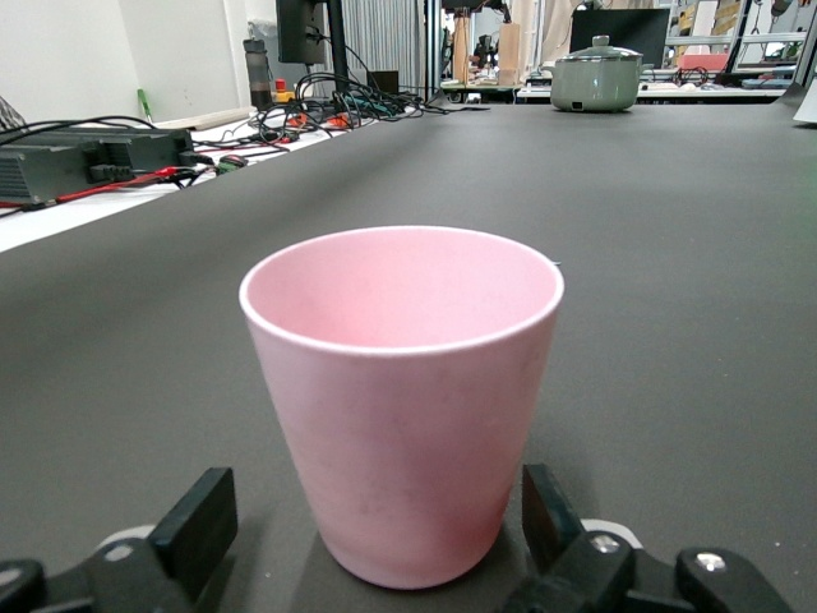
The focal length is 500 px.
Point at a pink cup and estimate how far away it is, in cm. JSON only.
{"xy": [387, 411], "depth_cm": 9.3}
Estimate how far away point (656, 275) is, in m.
0.322
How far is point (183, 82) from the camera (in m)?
2.576
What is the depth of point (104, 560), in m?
0.102
